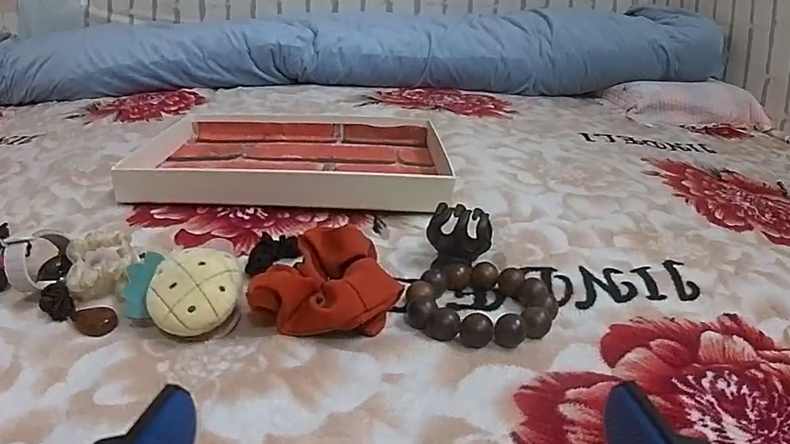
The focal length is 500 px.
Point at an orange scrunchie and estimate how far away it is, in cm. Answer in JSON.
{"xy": [327, 293], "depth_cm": 25.9}
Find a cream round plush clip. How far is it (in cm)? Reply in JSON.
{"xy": [195, 302], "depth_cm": 25.3}
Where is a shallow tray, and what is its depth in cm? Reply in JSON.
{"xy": [276, 191], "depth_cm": 43.2}
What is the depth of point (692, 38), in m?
0.957
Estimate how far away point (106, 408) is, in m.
0.201
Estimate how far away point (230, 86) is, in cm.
100.5
